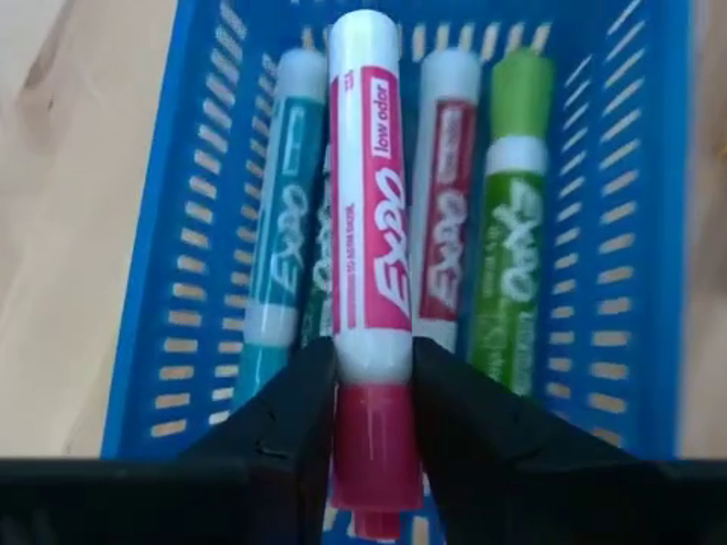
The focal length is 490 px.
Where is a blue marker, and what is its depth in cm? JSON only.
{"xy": [294, 150], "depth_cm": 14.9}
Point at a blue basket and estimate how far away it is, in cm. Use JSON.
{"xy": [615, 43], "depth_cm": 11.6}
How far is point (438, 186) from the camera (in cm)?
13.8
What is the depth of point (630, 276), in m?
0.100
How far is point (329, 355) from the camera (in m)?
0.095
